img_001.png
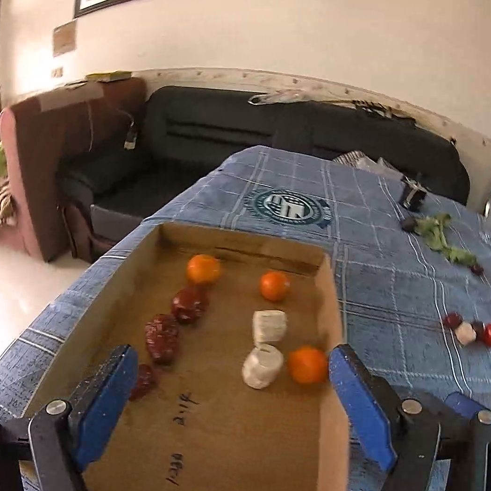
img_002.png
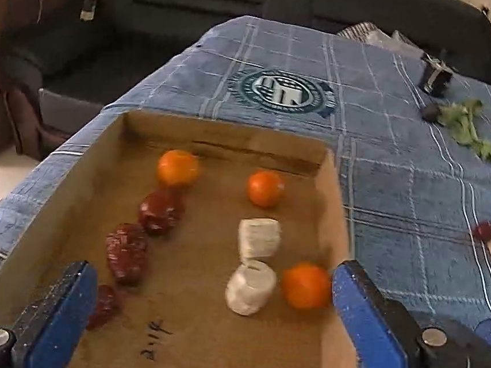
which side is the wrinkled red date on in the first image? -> left
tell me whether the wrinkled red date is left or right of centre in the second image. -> left
